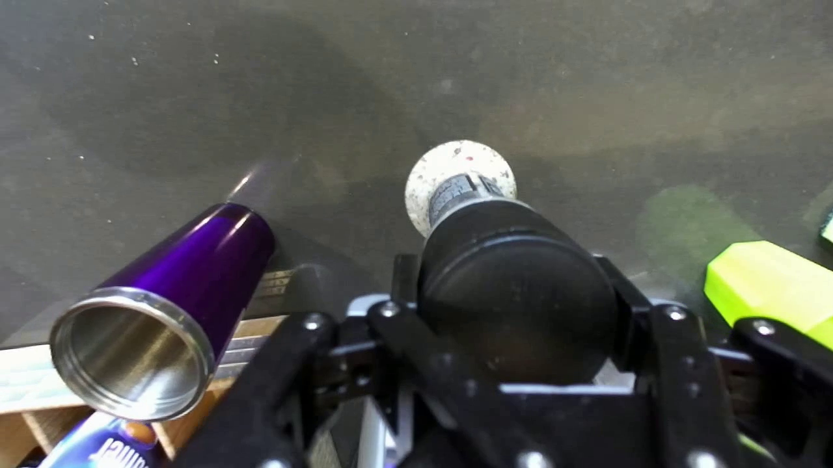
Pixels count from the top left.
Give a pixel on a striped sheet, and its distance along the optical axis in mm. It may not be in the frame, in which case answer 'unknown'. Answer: unknown
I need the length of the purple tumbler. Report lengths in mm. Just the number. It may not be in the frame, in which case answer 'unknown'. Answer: 159
